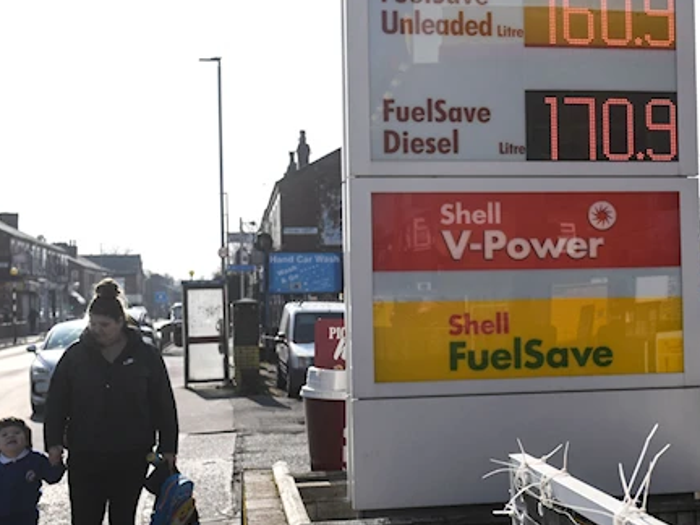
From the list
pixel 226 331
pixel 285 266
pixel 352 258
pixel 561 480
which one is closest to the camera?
pixel 561 480

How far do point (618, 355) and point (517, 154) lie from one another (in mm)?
1321

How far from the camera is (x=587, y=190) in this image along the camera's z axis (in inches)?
220

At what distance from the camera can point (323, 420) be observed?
22.4ft

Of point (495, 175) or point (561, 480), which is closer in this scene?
point (561, 480)

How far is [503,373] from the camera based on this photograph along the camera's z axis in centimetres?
546

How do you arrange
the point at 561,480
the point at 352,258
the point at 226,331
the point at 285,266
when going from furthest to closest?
the point at 285,266, the point at 226,331, the point at 352,258, the point at 561,480

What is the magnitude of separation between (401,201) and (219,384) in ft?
59.8

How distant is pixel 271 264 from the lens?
3435 centimetres

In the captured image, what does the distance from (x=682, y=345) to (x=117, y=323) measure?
332cm

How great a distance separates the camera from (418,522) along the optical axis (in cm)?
495

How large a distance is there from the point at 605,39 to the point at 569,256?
52.3 inches

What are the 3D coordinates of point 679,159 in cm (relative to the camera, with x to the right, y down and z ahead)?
(198, -62, 570)

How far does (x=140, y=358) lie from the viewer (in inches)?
211

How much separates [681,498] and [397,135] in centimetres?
270

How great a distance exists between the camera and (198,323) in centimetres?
2220

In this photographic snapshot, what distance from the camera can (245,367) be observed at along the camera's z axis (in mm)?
20431

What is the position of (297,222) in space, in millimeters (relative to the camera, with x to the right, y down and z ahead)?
(-3376, -2544, 60500)

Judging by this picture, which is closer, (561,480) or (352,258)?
(561,480)

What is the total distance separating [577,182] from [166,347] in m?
41.8

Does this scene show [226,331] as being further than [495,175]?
Yes

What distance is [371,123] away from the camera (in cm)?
539

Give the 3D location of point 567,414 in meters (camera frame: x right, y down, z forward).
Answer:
(1.27, 0.88, 5.53)
